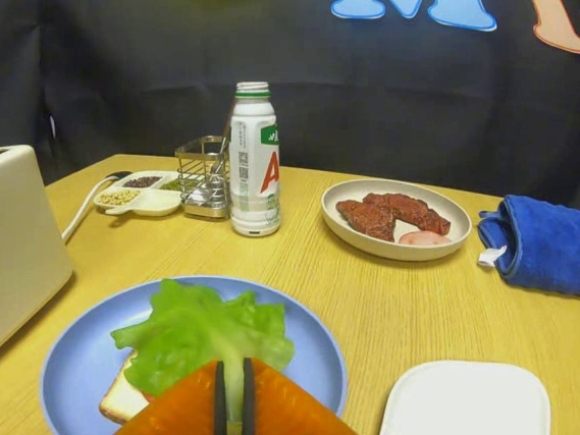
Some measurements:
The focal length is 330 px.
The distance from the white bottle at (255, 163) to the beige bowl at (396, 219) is 9in.
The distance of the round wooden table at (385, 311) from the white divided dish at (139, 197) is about 15in.
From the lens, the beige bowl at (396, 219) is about 18in away.
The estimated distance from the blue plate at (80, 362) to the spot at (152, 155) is 27in.
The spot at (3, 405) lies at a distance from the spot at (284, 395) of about 9in.
